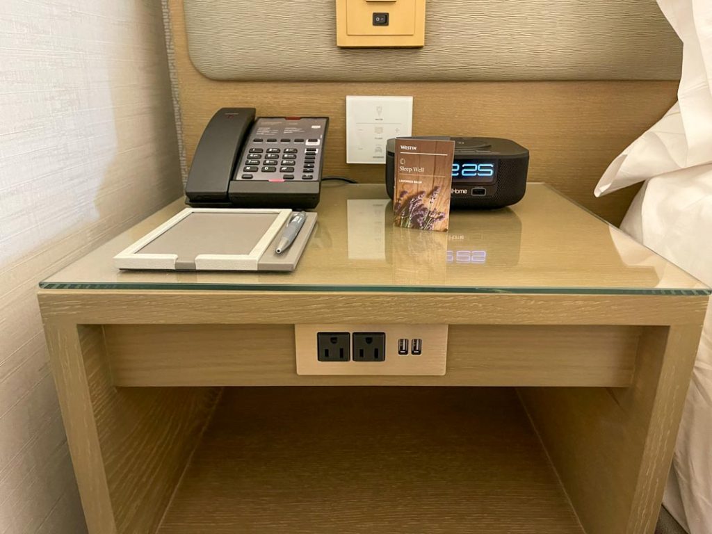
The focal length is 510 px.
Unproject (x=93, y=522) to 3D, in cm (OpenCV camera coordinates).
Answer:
(-28, 27, 55)

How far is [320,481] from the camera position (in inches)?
29.3

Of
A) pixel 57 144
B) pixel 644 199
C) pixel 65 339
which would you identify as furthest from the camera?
pixel 644 199

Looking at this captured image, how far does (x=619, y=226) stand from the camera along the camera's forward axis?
0.92 m

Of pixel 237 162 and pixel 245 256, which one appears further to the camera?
pixel 237 162

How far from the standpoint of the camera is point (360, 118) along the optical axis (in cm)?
88

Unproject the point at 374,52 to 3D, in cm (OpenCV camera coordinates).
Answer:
(3, -35, 84)

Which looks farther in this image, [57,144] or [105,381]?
[57,144]

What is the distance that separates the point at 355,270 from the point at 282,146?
12.5 inches

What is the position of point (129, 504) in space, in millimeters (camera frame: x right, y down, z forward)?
(-261, 274, 594)

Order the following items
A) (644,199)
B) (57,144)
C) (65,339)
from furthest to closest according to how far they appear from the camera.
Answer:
(644,199) > (57,144) > (65,339)

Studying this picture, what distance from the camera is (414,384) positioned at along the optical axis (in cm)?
54

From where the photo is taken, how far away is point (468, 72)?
852 millimetres

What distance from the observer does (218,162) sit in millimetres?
718

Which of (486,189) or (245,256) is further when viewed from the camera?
(486,189)

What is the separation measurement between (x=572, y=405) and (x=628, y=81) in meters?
0.55

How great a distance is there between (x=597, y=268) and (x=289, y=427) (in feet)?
1.86

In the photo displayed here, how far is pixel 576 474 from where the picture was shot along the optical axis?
70cm

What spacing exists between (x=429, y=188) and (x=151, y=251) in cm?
32

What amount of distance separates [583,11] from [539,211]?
1.14ft

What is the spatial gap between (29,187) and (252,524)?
1.63 ft

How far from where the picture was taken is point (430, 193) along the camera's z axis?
620 millimetres

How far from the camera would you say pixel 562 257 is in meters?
0.54
